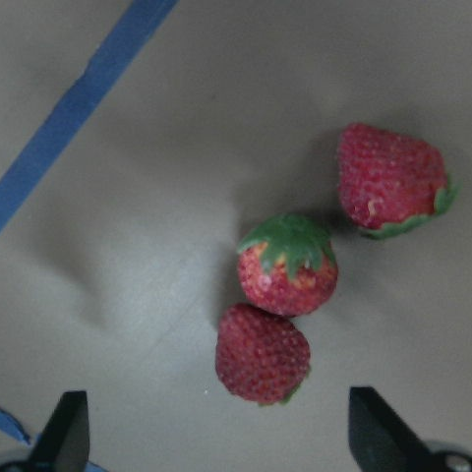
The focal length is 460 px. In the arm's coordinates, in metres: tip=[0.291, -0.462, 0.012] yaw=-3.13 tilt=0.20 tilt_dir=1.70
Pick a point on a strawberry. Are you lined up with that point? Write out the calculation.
Strawberry: at (394, 184)
Where the gripper would land: (211, 371)
Gap right in the picture: about 0.050 m
Gap up in the picture: about 0.078 m
Picture right, in the arm's axes = (cos(yaw), sin(yaw)) = (cos(-3.13), sin(-3.13)) = (-1.000, -0.012)
Picture up, in the arm's axes = (-sin(yaw), cos(yaw)) = (0.012, -1.000)
Move = gap right * picture right + gap up * picture up = 0.050 * (-1.000, -0.012) + 0.078 * (0.012, -1.000) = (-0.049, -0.079) m
Goal = tip + move = (0.291, -0.462) + (-0.049, -0.079) = (0.242, -0.541) m
Distance to move = sqrt((-0.049)^2 + (-0.079)^2) = 0.093 m
Lined up (within 0.02 m)? 0.093 >= 0.02, so no
